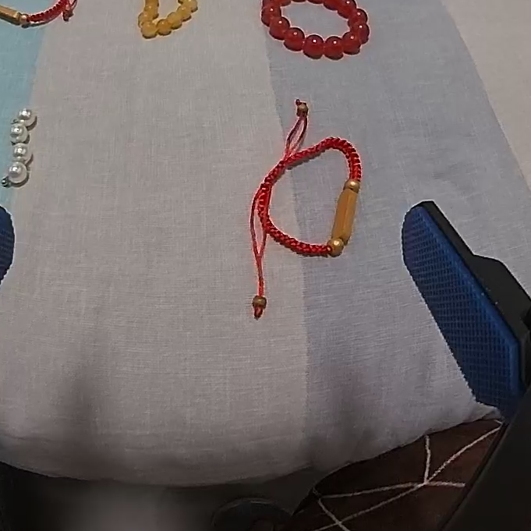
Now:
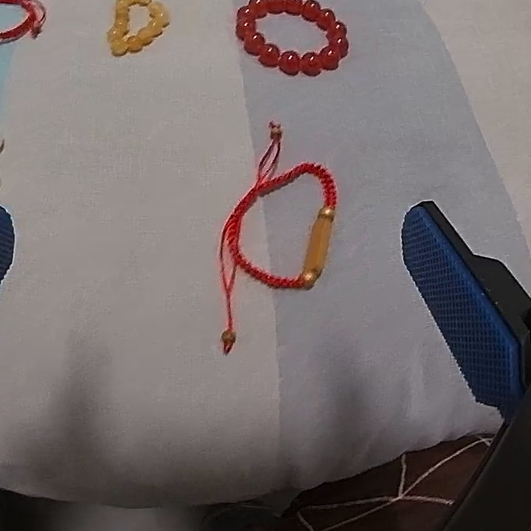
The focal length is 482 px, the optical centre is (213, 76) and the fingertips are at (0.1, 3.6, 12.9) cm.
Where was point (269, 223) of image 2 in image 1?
[297, 194]
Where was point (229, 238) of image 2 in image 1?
[259, 208]
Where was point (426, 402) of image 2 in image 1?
[447, 380]
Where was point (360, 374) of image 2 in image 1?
[384, 345]
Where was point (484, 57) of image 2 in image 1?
[496, 45]
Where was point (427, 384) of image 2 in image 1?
[449, 359]
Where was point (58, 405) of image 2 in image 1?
[83, 380]
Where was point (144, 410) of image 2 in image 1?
[172, 381]
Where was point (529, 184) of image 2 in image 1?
out of view
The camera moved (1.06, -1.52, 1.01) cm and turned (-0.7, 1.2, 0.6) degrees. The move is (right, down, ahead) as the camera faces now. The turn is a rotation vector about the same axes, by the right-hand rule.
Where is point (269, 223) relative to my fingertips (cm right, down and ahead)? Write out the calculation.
Match in image 1: (297, 194)
Lens distortion: small
With the camera's turn undone = (297, 194) rotated by (0.7, -1.2, -0.6) degrees = (288, 187)
Shift in y = 187 - 223 = -36 px
Pixels from centre = 187 - 76 = 111 px
Depth = (focal length * move down - pixels from centre * move ahead) / shift = (482 * (-1.52) - 111 * 1.01) / (-36) = (-732.64 - 112.11) / (-36) = -844.75 / (-36) = 23.5 cm
Right of the camera ≈ 2.8 cm
Down from the camera ≈ 7.5 cm
From the fingertips = (right, down, depth) - fingertips = (2.8, 7.5, 23.5) - (0.1, 3.6, 12.9) = (2.7, 3.9, 10.6) cm
Is that point where the fingertips would close? no
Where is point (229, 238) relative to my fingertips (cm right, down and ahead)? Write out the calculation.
Match in image 1: (259, 208)
Lens distortion: too large to triangulate
Estimated depth ≈ 22.3 cm
Right of the camera ≈ 0.8 cm
Down from the camera ≈ 7.9 cm
From the fingertips = (right, down, depth) - fingertips = (0.8, 7.9, 22.3) - (0.1, 3.6, 12.9) = (0.7, 4.3, 9.4) cm
Is that point where the fingertips would close? no
